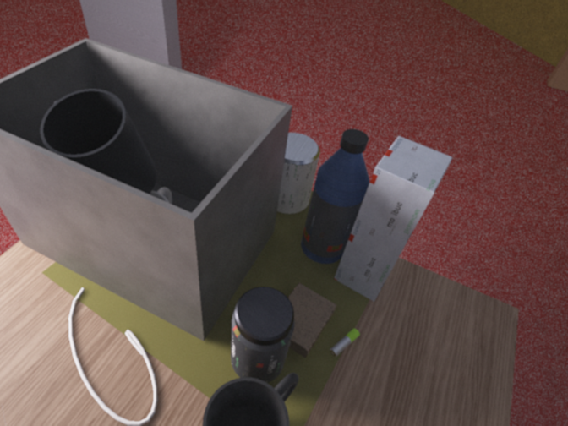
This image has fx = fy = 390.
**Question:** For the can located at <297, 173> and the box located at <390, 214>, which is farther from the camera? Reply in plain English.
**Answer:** the can

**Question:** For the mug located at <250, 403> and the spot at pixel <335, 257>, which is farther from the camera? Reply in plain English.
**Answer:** the spot at pixel <335, 257>

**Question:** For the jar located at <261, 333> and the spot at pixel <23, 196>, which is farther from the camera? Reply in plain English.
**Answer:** the spot at pixel <23, 196>

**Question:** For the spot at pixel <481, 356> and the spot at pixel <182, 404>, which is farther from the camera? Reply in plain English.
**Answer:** the spot at pixel <481, 356>

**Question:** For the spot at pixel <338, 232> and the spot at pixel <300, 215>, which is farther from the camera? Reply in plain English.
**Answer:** the spot at pixel <300, 215>

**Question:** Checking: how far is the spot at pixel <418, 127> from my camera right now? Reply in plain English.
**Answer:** It's 2.217 meters away.

